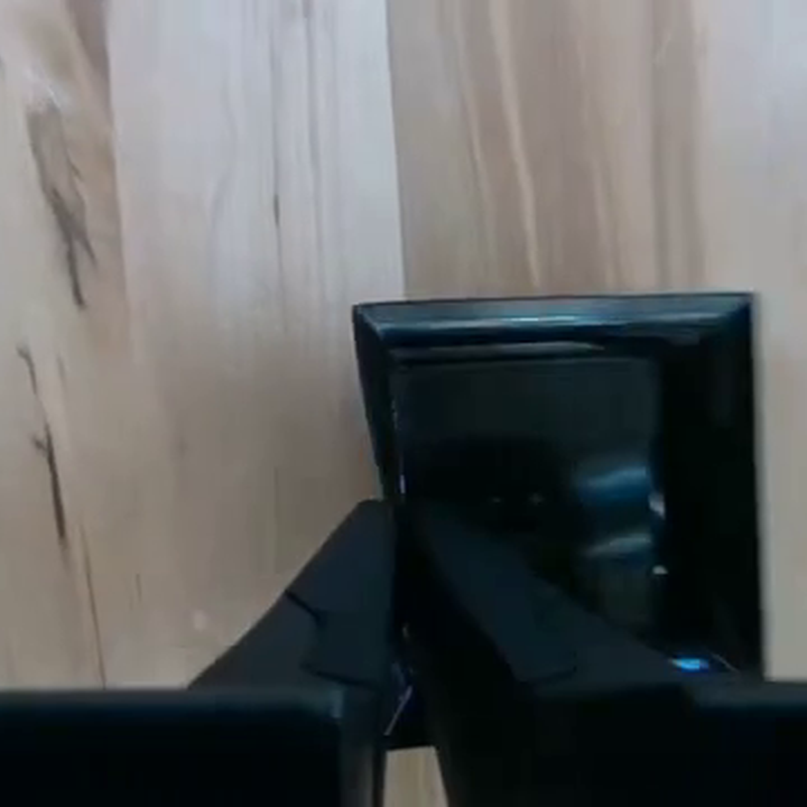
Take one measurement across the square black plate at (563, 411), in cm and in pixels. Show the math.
Actual size ≈ 5.7 cm
Edges: (383, 490), (753, 481)
Size in pixels = √((753 - 383)² + (490 - 481)²) = 370 px
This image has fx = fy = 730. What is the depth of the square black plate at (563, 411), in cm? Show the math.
Distance = focal length · actual size / size in pixels = 730 · 5.7 / 370 = 11.2 cm
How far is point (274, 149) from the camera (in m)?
0.12
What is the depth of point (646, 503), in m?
0.11
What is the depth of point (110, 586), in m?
0.11
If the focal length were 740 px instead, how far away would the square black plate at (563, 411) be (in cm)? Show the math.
Distance = focal length · actual size / size in pixels = 740 · 5.7 / 370 = 11.4 cm
